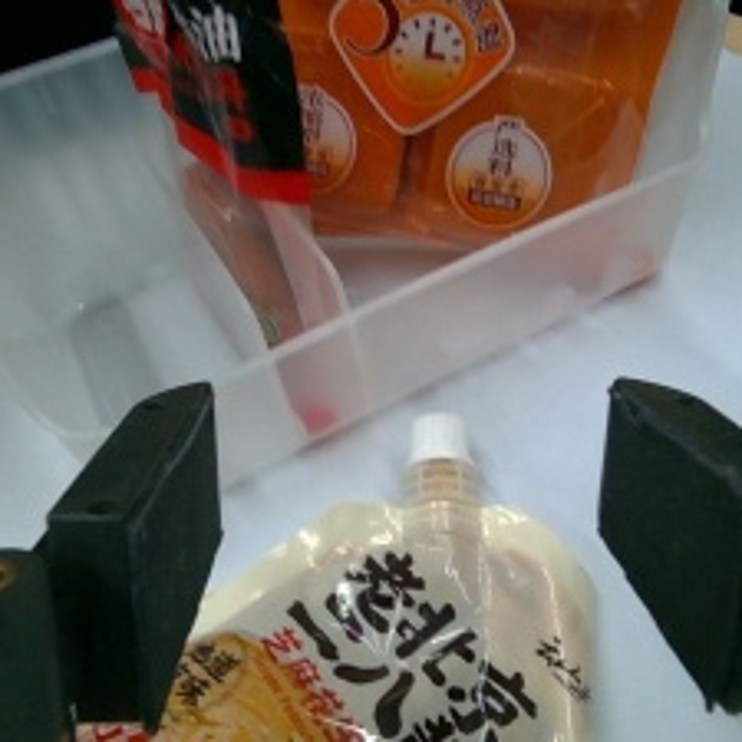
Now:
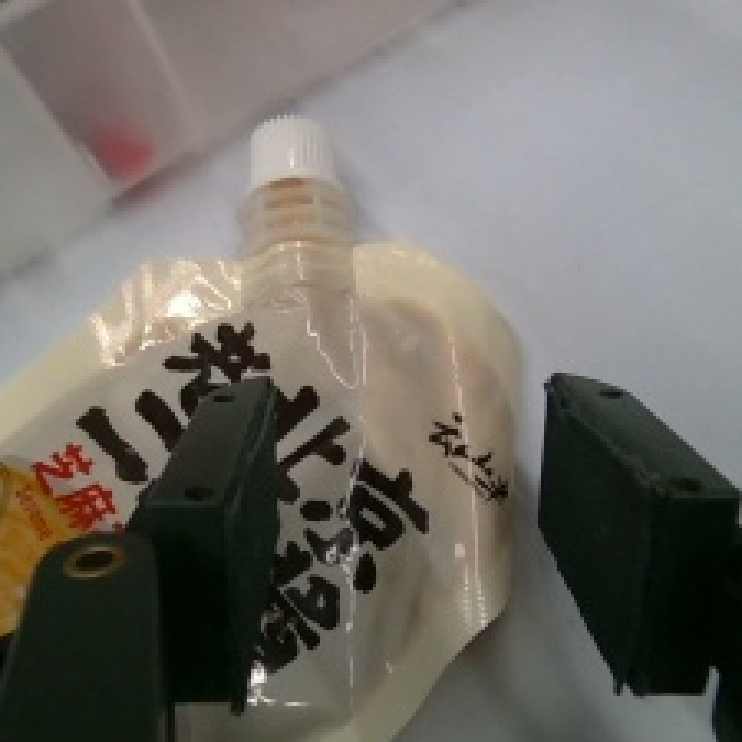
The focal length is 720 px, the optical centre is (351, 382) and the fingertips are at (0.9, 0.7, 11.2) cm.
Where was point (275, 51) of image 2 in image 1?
[427, 358]
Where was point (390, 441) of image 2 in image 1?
[507, 650]
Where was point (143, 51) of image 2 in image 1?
[351, 364]
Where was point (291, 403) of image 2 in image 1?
[437, 615]
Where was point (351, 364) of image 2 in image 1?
[478, 592]
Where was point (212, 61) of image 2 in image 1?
[389, 367]
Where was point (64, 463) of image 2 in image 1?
[282, 640]
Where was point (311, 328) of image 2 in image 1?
[451, 563]
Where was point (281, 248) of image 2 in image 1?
[433, 505]
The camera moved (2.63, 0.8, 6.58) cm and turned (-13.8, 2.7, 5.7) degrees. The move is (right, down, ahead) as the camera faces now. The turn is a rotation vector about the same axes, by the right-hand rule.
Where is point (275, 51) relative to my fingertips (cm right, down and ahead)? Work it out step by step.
In image 1: (427, 358)
Lens distortion: small
Corrected for the turn = (427, 358) rotated by (13.8, -2.7, -5.7) degrees = (383, 174)
Shift in y = 174 - 51 = 123 px
Pixels from centre = 174 - 382 = -208 px
Depth = (focal length * move down - pixels from centre * move ahead) / shift = (720 * 0.8 - (-208) * 6.58) / 123 = (576 - (-1368.64)) / 123 = 1944.64 / 123 = 15.8 cm
Right of the camera = (x - centre x) * depth / focal length = (275 - 351) * 15.8 / 720 = -1.7 cm
Down from the camera = (y - centre y) * depth / focal length = (51 - 382) * 15.8 / 720 = -7.3 cm
From the fingertips = (right, down, depth) - fingertips = (-1.7, -7.3, 15.8) - (0.9, 0.7, 11.2) = (-2.6, -8.0, 4.6) cm
Would the fingertips close on that exact spot? no
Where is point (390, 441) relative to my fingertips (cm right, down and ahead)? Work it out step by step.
In image 1: (507, 650)
Lens distortion: small
Corrected for the turn = (507, 650) rotated by (13.8, -2.7, -5.7) degrees = (480, 450)
Shift in x = 480 - 390 = 90 px
Pixels from centre = 480 - 351 = 129 px
Depth = (focal length * move right - pixels from centre * move ahead) / shift = (720 * 2.63 - 129 * 6.58) / 90 = (1893.6 - 848.82) / 90 = 1044.78 / 90 = 11.6 cm
Right of the camera = (x - centre x) * depth / focal length = (390 - 351) * 11.6 / 720 = 0.6 cm
Down from the camera = (y - centre y) * depth / focal length = (441 - 382) * 11.6 / 720 = 1.0 cm
From the fingertips = (right, down, depth) - fingertips = (0.6, 1.0, 11.6) - (0.9, 0.7, 11.2) = (-0.3, 0.3, 0.4) cm
Would the fingertips close on that exact spot? yes
